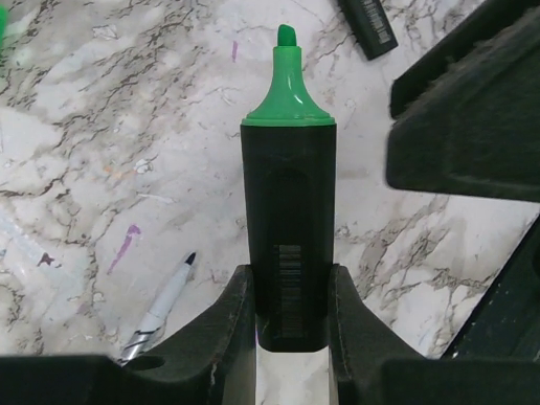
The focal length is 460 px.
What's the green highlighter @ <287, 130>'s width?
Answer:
2.6 centimetres
